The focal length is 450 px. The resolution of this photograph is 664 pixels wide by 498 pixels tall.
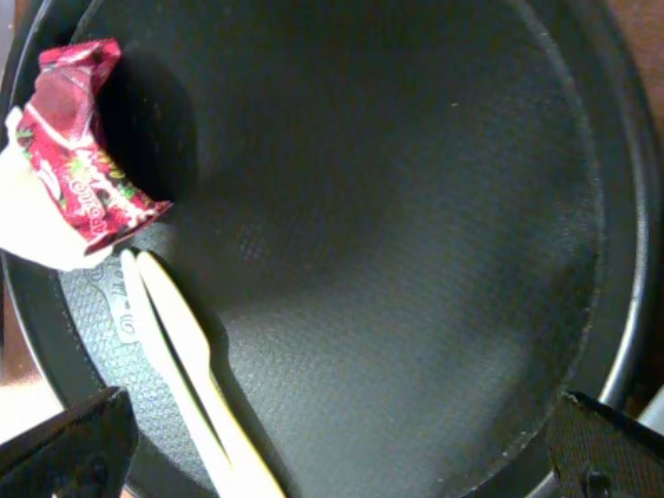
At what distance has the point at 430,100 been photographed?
7.75 inches

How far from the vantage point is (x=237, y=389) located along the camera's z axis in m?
0.265

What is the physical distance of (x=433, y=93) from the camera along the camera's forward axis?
196 millimetres

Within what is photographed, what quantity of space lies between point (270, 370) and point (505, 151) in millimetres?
167

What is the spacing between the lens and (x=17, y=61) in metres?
0.269

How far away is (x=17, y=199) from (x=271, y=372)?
173 mm

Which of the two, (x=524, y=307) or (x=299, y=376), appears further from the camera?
(x=299, y=376)

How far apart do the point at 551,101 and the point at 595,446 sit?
14.3 centimetres

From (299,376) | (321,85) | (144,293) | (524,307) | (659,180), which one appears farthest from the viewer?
(144,293)

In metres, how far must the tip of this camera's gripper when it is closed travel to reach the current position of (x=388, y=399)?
0.140

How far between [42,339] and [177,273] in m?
0.122

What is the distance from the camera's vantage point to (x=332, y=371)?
0.237m

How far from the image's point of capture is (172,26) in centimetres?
24.7

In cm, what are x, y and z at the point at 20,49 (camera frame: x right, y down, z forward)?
(-18.4, -11.8, 26.7)

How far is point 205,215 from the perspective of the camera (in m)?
0.256

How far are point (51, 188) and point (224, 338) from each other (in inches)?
4.88

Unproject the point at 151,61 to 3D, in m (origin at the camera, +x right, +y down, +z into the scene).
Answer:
(-0.102, -0.106, 0.256)

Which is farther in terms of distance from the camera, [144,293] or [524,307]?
[144,293]

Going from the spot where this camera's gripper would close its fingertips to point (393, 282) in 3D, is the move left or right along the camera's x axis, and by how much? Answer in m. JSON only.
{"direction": "right", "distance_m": 0.028}

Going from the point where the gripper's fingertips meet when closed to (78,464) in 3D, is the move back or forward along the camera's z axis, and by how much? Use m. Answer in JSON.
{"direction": "back", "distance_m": 0.018}

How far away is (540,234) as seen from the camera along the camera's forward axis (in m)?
0.186

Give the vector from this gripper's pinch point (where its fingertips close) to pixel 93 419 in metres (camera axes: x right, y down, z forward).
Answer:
(-0.045, -0.004, -0.014)

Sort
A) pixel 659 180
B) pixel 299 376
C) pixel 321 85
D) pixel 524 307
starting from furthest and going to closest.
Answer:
pixel 299 376, pixel 321 85, pixel 524 307, pixel 659 180

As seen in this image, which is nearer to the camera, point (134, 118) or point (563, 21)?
point (563, 21)

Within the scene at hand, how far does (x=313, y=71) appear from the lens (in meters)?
0.217

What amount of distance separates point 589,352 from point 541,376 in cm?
2.3

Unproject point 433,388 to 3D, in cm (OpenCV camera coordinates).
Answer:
(4.9, 6.7, 21.5)
